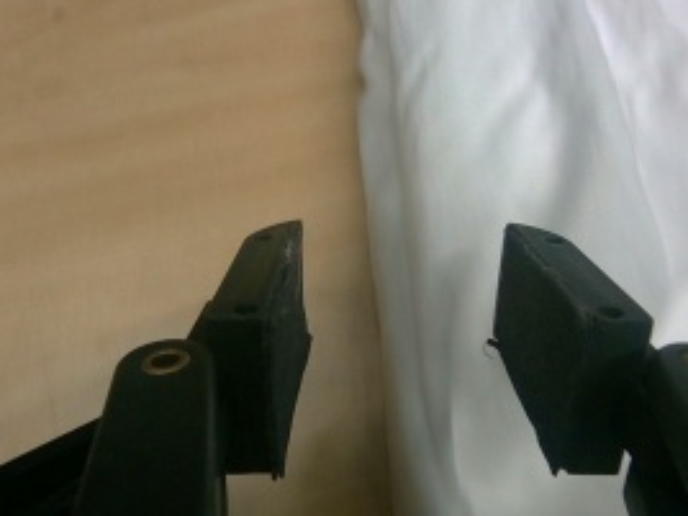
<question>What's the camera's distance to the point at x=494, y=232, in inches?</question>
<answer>Depth: 6.5 inches.</answer>
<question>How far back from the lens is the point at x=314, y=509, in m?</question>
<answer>Looks like 0.128 metres.</answer>
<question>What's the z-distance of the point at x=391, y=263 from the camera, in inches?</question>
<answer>I'd estimate 6.3 inches.</answer>
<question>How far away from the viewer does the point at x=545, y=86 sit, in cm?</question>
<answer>19.8 centimetres, roughly.</answer>
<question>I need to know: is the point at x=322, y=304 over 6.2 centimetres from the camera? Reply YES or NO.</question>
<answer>YES</answer>
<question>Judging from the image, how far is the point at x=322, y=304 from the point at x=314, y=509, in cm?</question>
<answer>Approximately 5.2 centimetres.</answer>
